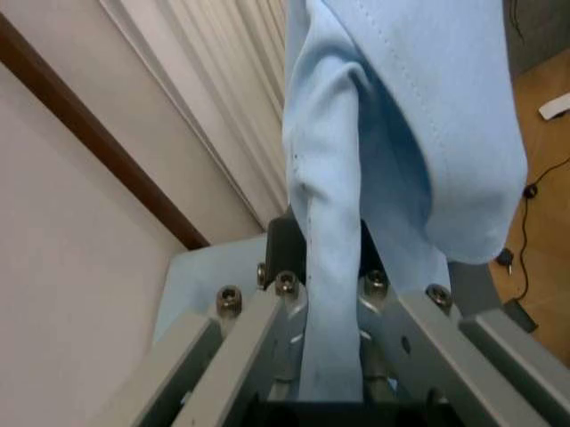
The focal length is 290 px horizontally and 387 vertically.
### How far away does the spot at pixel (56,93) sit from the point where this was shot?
The spot at pixel (56,93) sits about 58.2 cm away.

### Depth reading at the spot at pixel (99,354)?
52.8 cm or so.

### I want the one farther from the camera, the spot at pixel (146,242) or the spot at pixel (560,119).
The spot at pixel (560,119), by depth.

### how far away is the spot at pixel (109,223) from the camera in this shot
The camera is 64.2 cm from the spot at pixel (109,223).

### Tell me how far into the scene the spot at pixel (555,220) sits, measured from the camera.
The camera is 101.7 cm from the spot at pixel (555,220).

